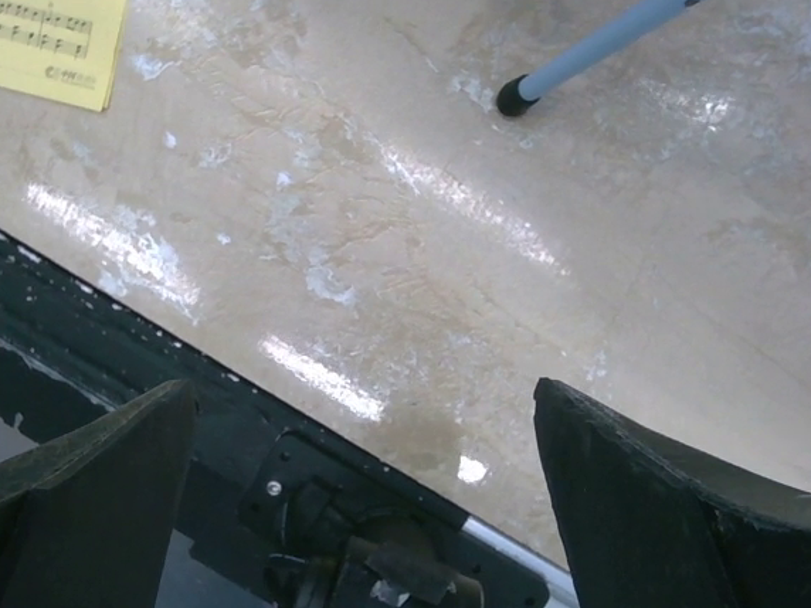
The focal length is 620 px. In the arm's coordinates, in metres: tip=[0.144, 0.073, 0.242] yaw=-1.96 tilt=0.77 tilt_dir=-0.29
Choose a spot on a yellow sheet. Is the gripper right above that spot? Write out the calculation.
Yellow sheet: pixel (16, 30)
Where the gripper would land: (402, 342)
Error right in the image: about -0.246 m
Error up in the image: about 0.199 m
Image right, in the arm's axes = (cos(yaw), sin(yaw)) = (cos(-1.96), sin(-1.96)) = (-0.379, -0.925)
Image up, in the arm's axes = (-sin(yaw), cos(yaw)) = (0.925, -0.379)
Move = error right * image right + error up * image up = -0.246 * (-0.379, -0.925) + 0.199 * (0.925, -0.379) = (0.277, 0.152) m
Goal = tip + move = (0.144, 0.073) + (0.277, 0.152) = (0.421, 0.225) m
Length of the move = sqrt(0.277^2 + 0.152^2) = 0.316 m
Lined up (within 0.02 m)? 0.316 >= 0.02, so no
